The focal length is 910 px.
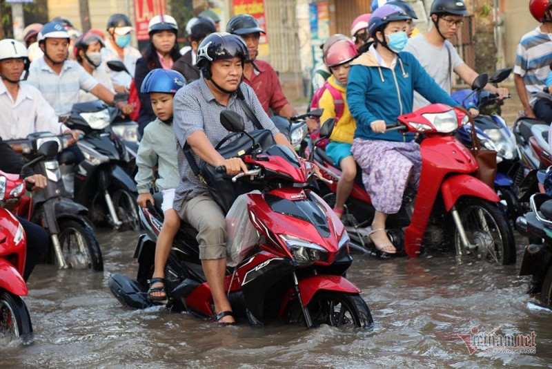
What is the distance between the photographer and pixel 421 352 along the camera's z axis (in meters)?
4.97

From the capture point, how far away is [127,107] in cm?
1049

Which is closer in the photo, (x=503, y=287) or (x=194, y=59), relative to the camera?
(x=503, y=287)

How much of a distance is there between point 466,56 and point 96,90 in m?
11.6

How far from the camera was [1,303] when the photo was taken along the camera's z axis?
18.5 ft

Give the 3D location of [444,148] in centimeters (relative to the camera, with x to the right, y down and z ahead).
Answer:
(134, -28, 717)

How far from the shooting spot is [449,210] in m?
7.03

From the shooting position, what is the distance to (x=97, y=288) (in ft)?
24.6

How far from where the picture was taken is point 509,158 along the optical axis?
308 inches

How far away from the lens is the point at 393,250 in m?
7.65

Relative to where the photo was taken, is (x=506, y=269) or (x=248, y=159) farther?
(x=506, y=269)

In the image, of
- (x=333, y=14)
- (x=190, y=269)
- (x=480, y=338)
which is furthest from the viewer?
(x=333, y=14)

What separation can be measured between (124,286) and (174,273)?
1.93 feet

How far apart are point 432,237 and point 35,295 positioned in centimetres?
328

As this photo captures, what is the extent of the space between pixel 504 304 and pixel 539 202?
708mm

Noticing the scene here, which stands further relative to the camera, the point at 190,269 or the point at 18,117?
the point at 18,117

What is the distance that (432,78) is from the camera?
304 inches

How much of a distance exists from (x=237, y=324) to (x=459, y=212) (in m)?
2.31

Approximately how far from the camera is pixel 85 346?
5629 mm

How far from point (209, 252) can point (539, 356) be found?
6.62 feet

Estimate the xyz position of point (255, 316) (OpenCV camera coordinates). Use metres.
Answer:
(-0.12, 0.79, 5.48)

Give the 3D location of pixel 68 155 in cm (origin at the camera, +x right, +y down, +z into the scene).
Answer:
(-219, -31, 958)

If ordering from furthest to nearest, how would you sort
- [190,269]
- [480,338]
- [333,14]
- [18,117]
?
[333,14], [18,117], [190,269], [480,338]
